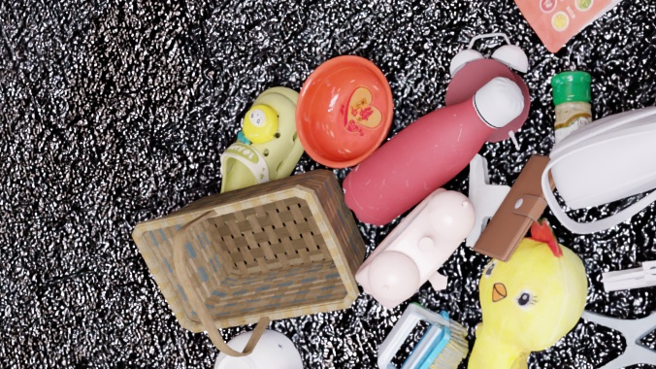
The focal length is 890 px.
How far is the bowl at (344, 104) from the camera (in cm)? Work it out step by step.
Edges: (344, 55), (344, 167)
True size across the view: about 13.1 cm
Size in pixels = 167 - 55 = 112 px
Distance = focal length * true size / size in pixels = 890 * 13.1 / 112 = 104.1 cm
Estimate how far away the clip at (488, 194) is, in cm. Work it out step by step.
Edges: (477, 153), (472, 247)
True size across the view: about 10.1 cm
Size in pixels = sqrt((477 - 472)^2 + (247 - 153)^2) = 94 px
Distance = focal length * true size / size in pixels = 890 * 10.1 / 94 = 95.6 cm
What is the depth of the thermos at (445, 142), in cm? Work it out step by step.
Edges: (351, 210), (518, 86)
True size across the view: about 21.8 cm
Size in pixels = sqrt((518 - 351)^2 + (210 - 86)^2) = 208 px
Distance = focal length * true size / size in pixels = 890 * 21.8 / 208 = 93.3 cm
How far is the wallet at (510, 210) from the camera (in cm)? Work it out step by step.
Edges: (548, 158), (486, 255)
True size across the view: about 11.8 cm
Size in pixels = sqrt((548 - 486)^2 + (255 - 158)^2) = 115 px
Distance = focal length * true size / size in pixels = 890 * 11.8 / 115 = 91.3 cm
